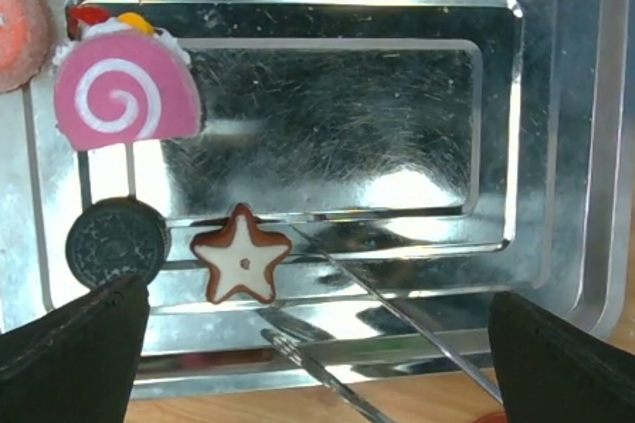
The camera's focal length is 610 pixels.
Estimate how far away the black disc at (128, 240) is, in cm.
27.8
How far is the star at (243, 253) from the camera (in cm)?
29.9
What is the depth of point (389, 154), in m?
0.315
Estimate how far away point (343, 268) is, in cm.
32.2
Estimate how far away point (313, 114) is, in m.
0.304
